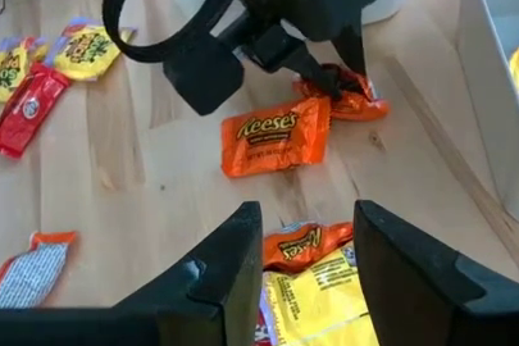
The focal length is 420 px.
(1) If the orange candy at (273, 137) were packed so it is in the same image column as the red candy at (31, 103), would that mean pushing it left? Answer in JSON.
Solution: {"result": "yes"}
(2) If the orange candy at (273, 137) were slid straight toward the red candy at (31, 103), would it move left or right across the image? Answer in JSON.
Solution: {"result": "left"}
